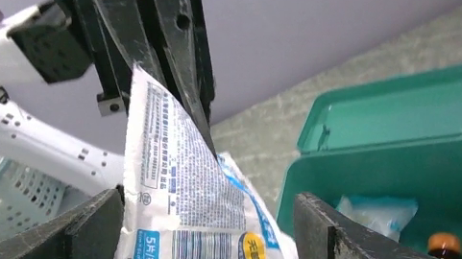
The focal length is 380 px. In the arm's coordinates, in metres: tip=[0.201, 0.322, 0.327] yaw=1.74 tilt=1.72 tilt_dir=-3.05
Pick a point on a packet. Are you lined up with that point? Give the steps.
Packet: pixel (195, 212)
Spot straight below the gripper: (239, 228)
Gap right in the image ≈ -0.011 m
Gap up in the image ≈ 0.000 m
Image right, in the arm's axes = (cos(yaw), sin(yaw)) = (cos(1.74), sin(1.74)) = (-0.168, 0.986)
Image up, in the arm's axes = (-sin(yaw), cos(yaw)) = (-0.986, -0.168)
Move = gap right × image right + gap up × image up = -0.011 × (-0.168, 0.986) + 0.000 × (-0.986, -0.168) = (0.002, -0.011) m
Target = tip + move = (0.201, 0.322) + (0.002, -0.011) = (0.203, 0.311) m
Length of the move = √(0.002² + (-0.011)²) = 0.011 m
Lined up (within 0.02 m)? 0.011 < 0.02, so yes
